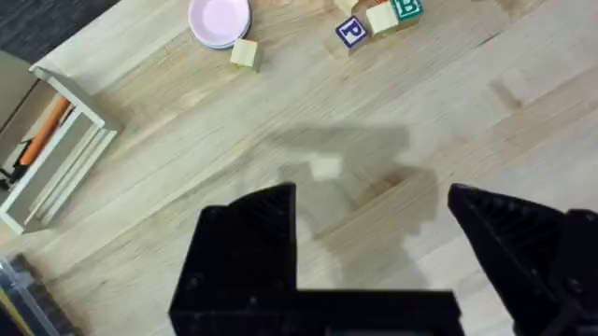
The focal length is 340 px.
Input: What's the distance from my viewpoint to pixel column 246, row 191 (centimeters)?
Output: 44.3cm from the camera.
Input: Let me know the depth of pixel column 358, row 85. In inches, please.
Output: Somewhere near 16.9in.
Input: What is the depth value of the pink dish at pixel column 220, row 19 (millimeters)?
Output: Estimated at 446mm.
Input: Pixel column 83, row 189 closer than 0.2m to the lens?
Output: No.
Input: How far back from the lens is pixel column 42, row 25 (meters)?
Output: Roughly 1.503m from the viewpoint.
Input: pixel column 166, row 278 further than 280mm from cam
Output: Yes.
